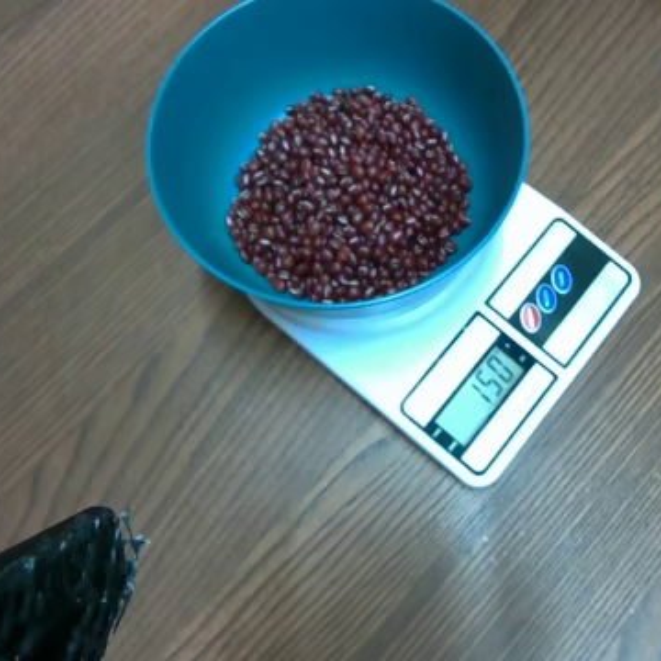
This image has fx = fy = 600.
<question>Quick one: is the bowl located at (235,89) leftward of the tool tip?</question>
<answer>Yes.</answer>
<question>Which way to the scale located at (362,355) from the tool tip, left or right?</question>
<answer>Left, as far as I can tell.</answer>
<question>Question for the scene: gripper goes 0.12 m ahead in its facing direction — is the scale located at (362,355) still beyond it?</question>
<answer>Yes.</answer>
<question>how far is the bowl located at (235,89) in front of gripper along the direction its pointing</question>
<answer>Approx. 9.9 in.</answer>
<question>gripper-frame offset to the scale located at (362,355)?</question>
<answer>You'd move 1.1 in to the left, 2.9 in down and 8.0 in forward.</answer>
